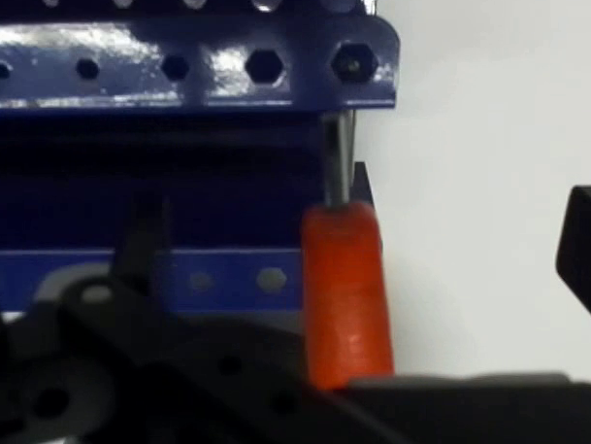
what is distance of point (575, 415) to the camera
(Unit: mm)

94

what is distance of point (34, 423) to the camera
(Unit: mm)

111

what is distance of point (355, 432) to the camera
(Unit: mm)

76

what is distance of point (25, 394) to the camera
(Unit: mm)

109

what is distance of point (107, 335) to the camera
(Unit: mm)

102

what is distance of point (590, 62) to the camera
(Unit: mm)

255

